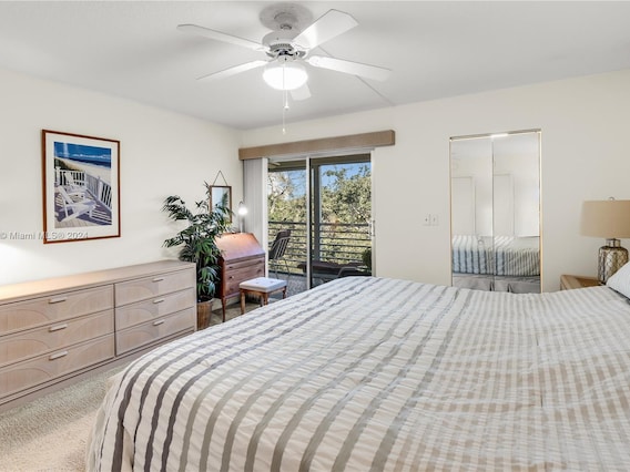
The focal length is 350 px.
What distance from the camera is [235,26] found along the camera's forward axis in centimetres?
209

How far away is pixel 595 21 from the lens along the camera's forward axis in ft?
7.10

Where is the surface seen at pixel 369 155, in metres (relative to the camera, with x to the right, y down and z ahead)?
(0.64, -0.95, 4.18)

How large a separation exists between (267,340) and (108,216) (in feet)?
8.52

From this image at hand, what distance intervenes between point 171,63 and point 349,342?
241 centimetres

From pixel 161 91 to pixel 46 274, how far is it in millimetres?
1898

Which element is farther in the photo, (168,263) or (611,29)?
(168,263)

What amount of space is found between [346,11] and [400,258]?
8.52ft

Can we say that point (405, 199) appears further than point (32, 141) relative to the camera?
Yes

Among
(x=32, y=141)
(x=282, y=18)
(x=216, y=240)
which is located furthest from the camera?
(x=216, y=240)

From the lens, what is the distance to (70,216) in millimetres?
3032

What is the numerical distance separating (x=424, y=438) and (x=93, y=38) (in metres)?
2.76

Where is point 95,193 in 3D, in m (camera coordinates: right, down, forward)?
(-2.04, -0.40, 3.21)

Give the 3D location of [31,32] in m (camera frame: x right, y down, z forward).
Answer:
(-1.74, -1.25, 2.09)

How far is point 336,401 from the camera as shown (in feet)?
3.49

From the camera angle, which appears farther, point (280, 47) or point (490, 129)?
point (490, 129)

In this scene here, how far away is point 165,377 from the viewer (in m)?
1.24

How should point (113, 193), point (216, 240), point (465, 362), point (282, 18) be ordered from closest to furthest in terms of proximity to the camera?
point (465, 362)
point (282, 18)
point (113, 193)
point (216, 240)

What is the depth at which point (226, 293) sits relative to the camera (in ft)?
13.8

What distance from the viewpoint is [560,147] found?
10.5 feet

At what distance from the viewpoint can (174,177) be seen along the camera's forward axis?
13.0ft

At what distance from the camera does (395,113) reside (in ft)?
12.7

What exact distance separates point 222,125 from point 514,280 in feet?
12.5
